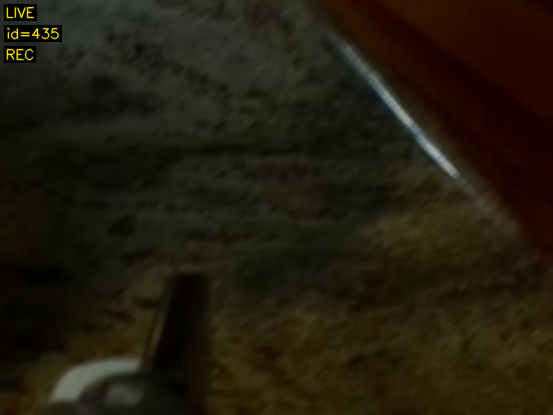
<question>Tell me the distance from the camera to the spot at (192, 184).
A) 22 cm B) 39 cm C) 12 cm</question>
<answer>B) 39 cm</answer>
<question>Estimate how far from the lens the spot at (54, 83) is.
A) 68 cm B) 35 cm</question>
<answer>B) 35 cm</answer>
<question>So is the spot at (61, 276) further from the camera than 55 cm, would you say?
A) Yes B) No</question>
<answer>B) No</answer>
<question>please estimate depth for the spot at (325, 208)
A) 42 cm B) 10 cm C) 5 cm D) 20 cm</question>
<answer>A) 42 cm</answer>
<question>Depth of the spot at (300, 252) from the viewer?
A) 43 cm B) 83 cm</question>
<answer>A) 43 cm</answer>
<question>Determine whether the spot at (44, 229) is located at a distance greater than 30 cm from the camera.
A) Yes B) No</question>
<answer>A) Yes</answer>
